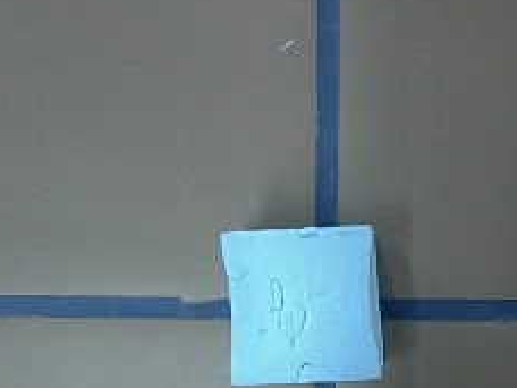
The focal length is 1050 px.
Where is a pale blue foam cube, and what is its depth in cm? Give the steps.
Pixel: (302, 284)
Edge pixels: (297, 230), (307, 382)
Size in pixels = sqrt((307 - 297)^2 + (382 - 230)^2) = 152 px
Actual size: about 5.8 cm
Depth = focal length * actual size / size in pixels = 1050 * 5.8 / 152 = 40.1 cm
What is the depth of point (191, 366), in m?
0.464
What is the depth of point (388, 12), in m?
0.451
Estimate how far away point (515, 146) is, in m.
0.454
